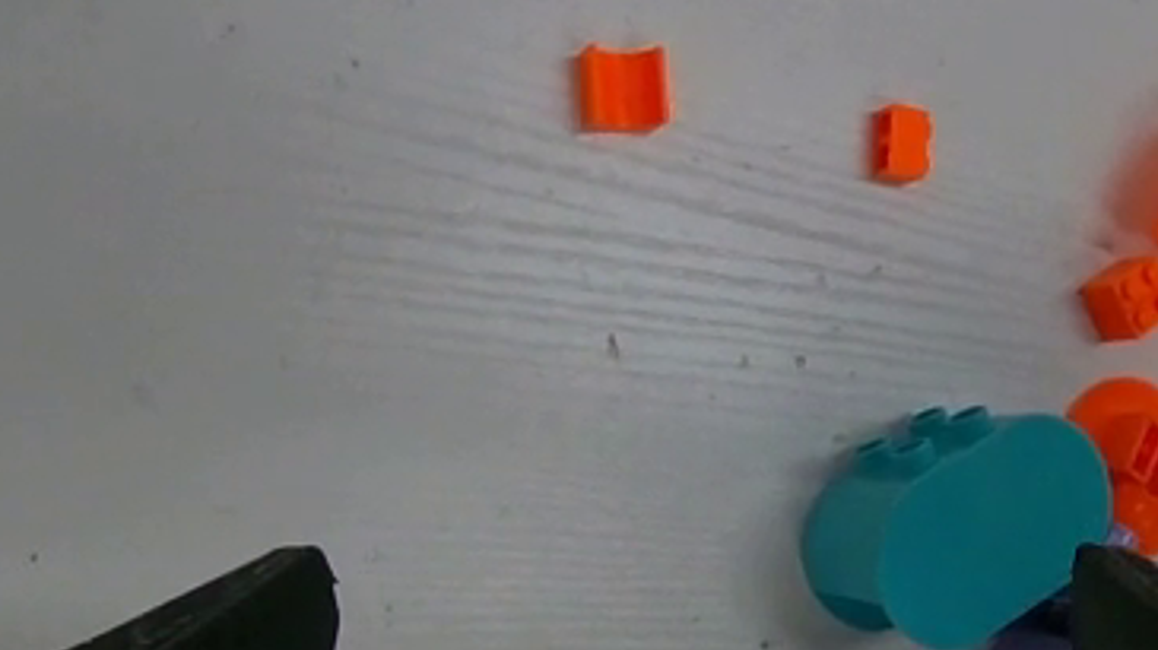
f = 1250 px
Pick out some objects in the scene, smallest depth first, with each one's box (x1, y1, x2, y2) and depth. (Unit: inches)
small orange plastic block: [577, 44, 673, 133], 10.0 in
teal plastic block: [803, 406, 1110, 650], 10.0 in
small orange plastic block: [872, 105, 933, 184], 11.0 in

